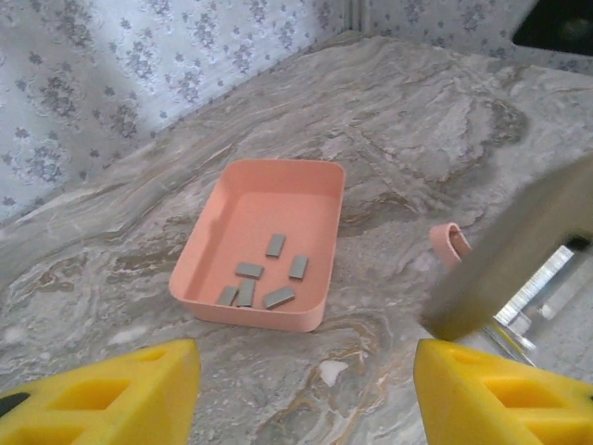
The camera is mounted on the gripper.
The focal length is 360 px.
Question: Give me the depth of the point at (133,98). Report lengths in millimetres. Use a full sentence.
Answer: The range from the camera to the point at (133,98) is 509 millimeters.

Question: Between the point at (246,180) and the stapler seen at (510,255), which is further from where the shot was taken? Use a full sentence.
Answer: Out of the stapler seen at (510,255) and the point at (246,180), the one further from the camera is the point at (246,180).

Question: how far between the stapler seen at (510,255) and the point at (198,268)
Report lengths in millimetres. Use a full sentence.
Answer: The point at (198,268) lies at a distance from the stapler seen at (510,255) of about 297 millimeters.

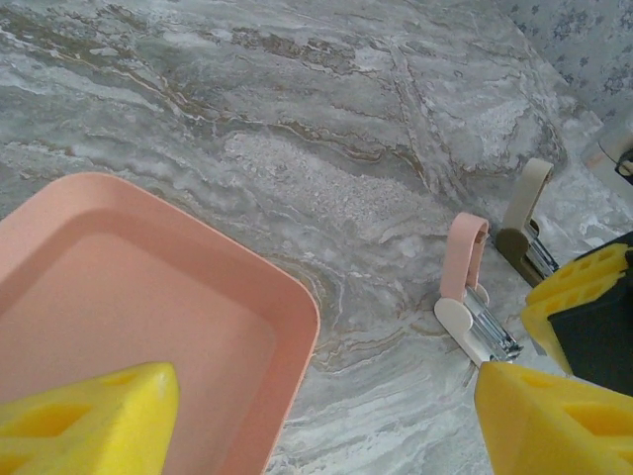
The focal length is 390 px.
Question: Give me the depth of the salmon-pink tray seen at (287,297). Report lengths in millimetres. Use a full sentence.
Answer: The range from the camera to the salmon-pink tray seen at (287,297) is 192 millimeters.

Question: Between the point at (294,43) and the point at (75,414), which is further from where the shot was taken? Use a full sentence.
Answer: Out of the point at (75,414) and the point at (294,43), the one further from the camera is the point at (294,43).

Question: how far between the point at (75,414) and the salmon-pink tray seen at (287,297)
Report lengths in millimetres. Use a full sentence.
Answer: The salmon-pink tray seen at (287,297) lies at a distance from the point at (75,414) of about 126 millimeters.

